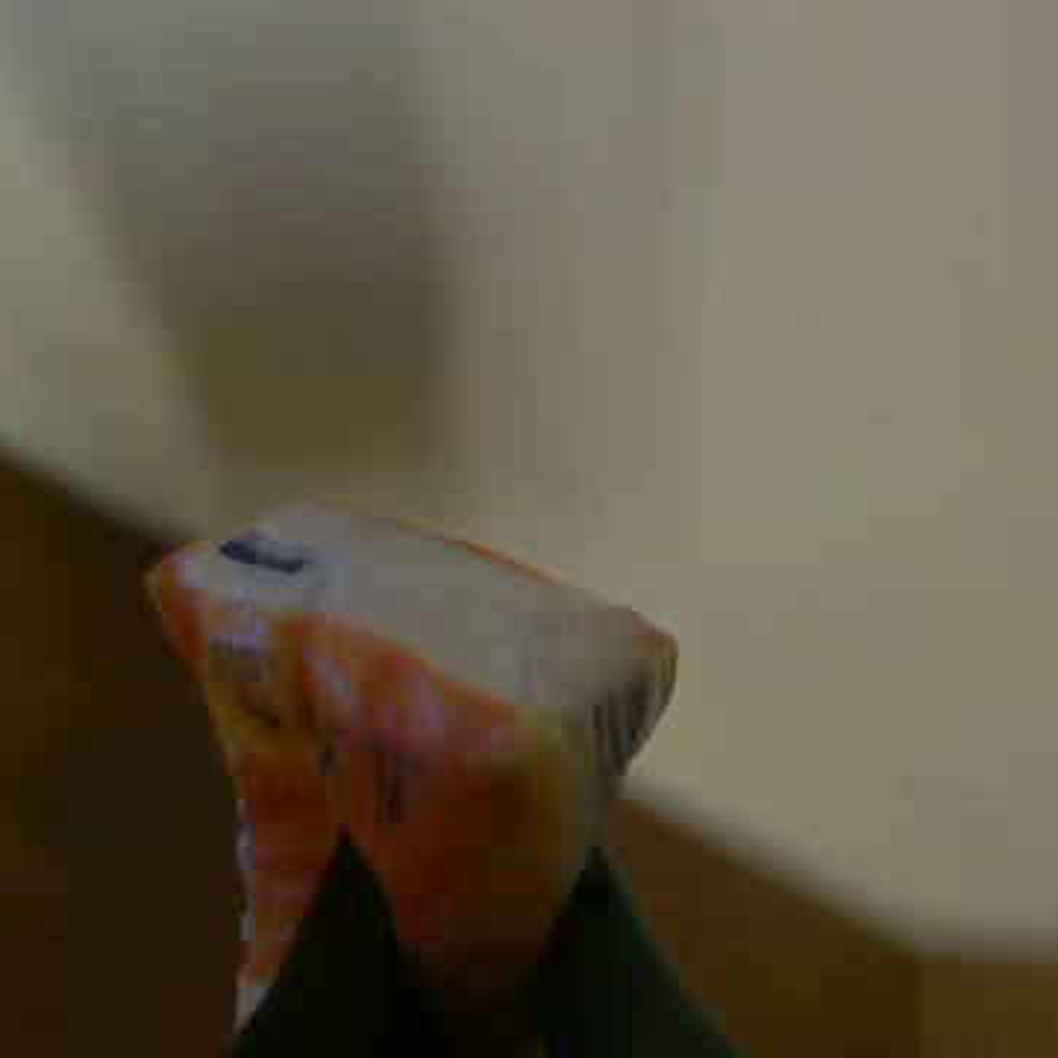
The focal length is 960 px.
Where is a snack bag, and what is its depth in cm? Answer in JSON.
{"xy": [433, 692], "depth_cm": 7.6}
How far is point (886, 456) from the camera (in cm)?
25.4
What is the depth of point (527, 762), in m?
0.070
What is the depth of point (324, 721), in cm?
8.6
